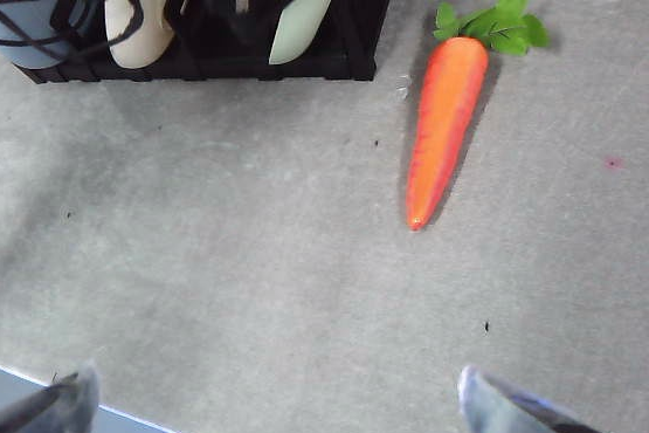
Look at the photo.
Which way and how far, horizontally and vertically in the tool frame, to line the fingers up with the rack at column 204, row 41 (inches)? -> left by 2.9 inches and up by 3.9 inches
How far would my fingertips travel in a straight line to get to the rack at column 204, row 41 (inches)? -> 17.2 inches
